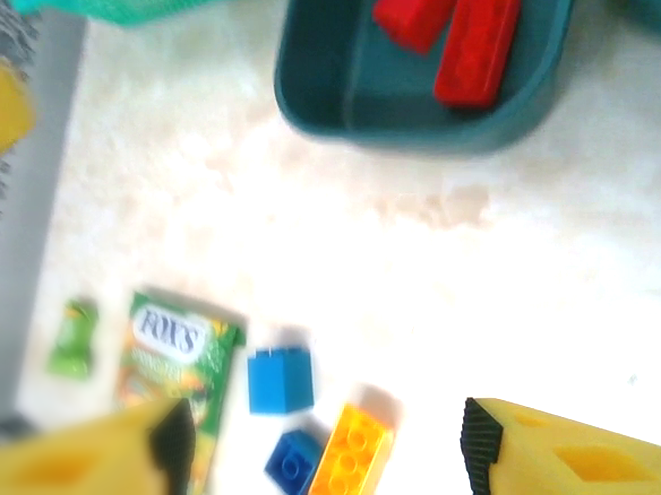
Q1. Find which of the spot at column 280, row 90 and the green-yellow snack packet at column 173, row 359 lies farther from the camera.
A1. The green-yellow snack packet at column 173, row 359

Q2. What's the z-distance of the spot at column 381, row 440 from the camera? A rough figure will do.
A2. 10 inches

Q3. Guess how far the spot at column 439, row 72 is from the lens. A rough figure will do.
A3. 10 inches

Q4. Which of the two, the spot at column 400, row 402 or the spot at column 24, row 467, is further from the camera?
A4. The spot at column 400, row 402

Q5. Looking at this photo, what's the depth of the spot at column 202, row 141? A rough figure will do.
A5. 16 inches

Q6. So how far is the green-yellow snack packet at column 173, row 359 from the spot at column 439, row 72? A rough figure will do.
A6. 11 inches

